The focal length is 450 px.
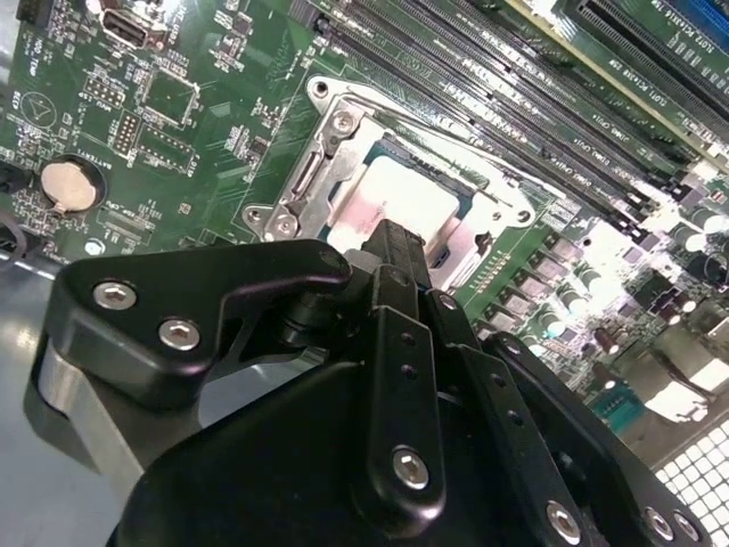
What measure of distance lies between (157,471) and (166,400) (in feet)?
0.05

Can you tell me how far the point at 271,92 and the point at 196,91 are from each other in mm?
27

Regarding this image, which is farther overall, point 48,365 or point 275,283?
point 275,283

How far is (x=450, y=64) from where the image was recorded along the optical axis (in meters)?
0.16

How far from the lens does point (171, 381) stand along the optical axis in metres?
0.07

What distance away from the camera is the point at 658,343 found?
214 millimetres

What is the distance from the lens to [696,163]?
154 millimetres

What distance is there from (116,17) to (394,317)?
129 millimetres

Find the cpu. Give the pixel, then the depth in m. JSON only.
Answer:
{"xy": [404, 196], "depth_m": 0.172}

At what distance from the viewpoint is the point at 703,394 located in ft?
0.65

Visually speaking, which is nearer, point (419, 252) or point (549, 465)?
point (549, 465)

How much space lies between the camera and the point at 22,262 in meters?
0.19

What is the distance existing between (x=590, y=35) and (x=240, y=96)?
0.407ft

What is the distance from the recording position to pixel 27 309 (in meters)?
0.17

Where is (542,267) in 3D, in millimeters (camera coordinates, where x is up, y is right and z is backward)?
(2, 76, -190)

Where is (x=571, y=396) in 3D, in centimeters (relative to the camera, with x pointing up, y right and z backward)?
(-3.0, 5.1, -10.9)

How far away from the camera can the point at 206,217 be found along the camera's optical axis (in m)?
0.18

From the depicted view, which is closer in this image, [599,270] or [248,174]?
[248,174]
